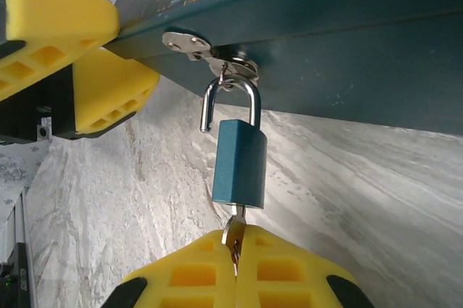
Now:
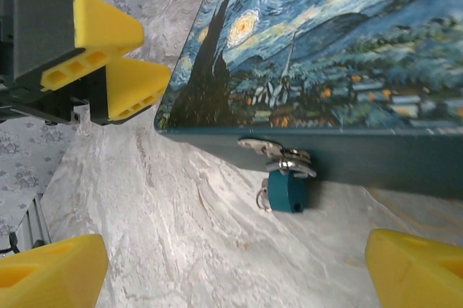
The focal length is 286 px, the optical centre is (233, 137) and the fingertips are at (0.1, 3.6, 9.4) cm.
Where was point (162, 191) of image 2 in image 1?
[155, 186]
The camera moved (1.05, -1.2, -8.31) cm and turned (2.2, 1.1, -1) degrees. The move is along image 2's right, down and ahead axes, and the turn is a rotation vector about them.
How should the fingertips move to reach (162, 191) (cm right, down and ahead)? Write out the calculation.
Same point in image 1: (155, 186)
Lens distortion: small
Corrected for the turn = (155, 186) rotated by (-2.2, -1.1, 1) degrees = (148, 196)
Disparity in x = 148 - 162 = -14 px
Pixels from centre = 148 - 233 = -85 px
Depth = (focal length * move right - pixels from centre * move ahead) / disparity = (286 * 1.05 - (-85) * (-8.31)) / (-14) = (300.3 - 706.35) / (-14) = -406.05 / (-14) = 29.0 cm
Right of the camera = (x - centre x) * depth / focal length = (162 - 233) * 29.0 / 286 = -7.2 cm
Down from the camera = (y - centre y) * depth / focal length = (191 - 137) * 29.0 / 286 = 5.5 cm
From the fingertips = (right, down, depth) - fingertips = (-7.2, 5.5, 29.0) - (0.1, 3.6, 9.4) = (-7.3, 1.9, 19.6) cm
Between the fingers? no
